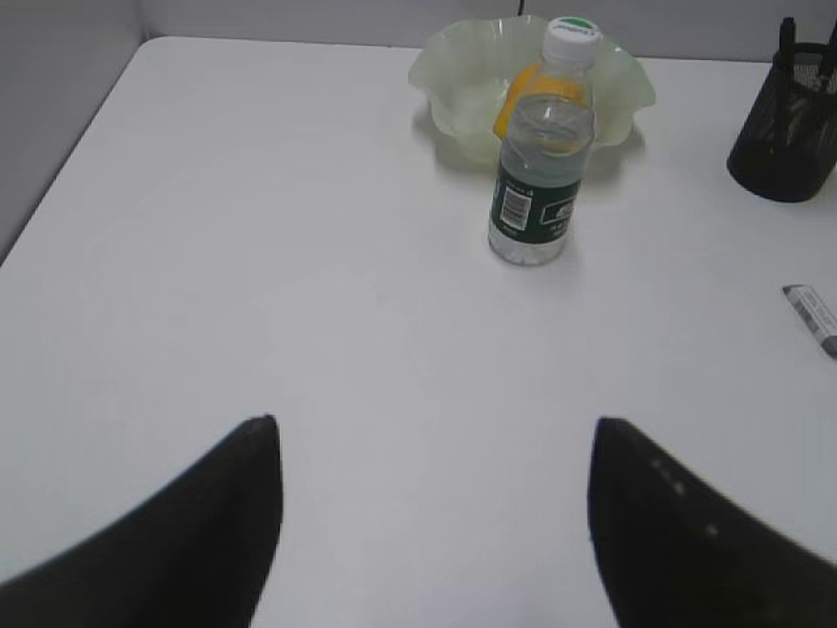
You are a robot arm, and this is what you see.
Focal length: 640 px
how far left or right do the fingers have to go to be in line with the bottle
[centimeters]
Answer:
The left-right offset of the bottle with respect to the end effector is 8 cm to the right.
How far does the hand need to go straight ahead to be even with the bottle (centimeters)?
Answer:
Projected onto the approach axis, the distance from the fingertips to the bottle comes to 31 cm.
